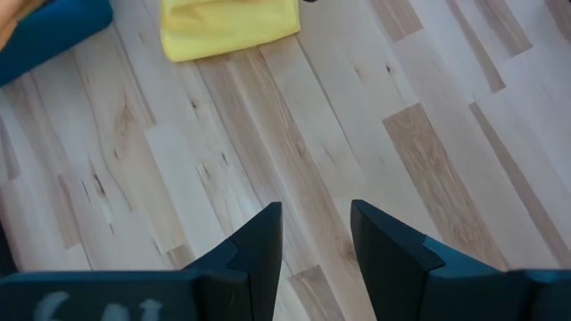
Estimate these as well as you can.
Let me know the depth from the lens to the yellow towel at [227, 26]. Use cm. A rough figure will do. 33 centimetres
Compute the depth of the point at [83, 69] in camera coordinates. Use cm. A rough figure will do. 38 centimetres
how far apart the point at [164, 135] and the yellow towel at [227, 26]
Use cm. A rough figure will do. 15 centimetres
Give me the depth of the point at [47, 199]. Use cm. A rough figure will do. 37 centimetres
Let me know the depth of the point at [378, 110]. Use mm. 324 millimetres
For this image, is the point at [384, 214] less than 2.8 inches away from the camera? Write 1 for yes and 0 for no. 0
